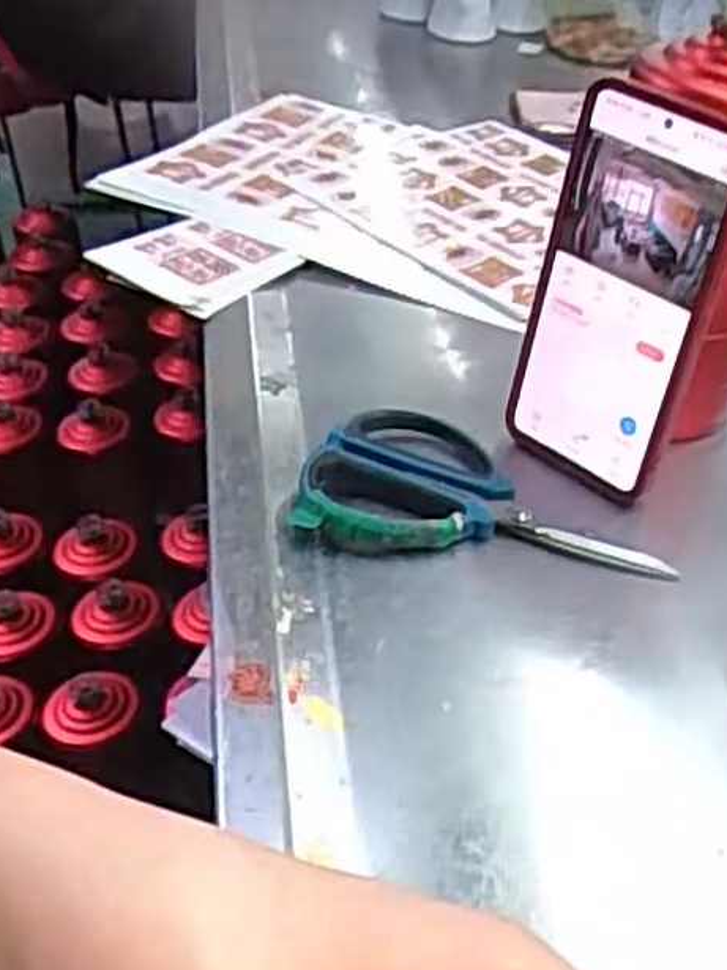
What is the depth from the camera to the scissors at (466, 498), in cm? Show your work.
Edge pixels: (297, 532), (667, 564)
True size across the view ≈ 16.4 cm
Size in pixels = √((667 − 297)² + (564 − 532)²) = 371 px
Focal length ≈ 1120 px
Depth = focal length × true size ÷ size in pixels = 1120 × 16.4 ÷ 371 = 49.5 cm
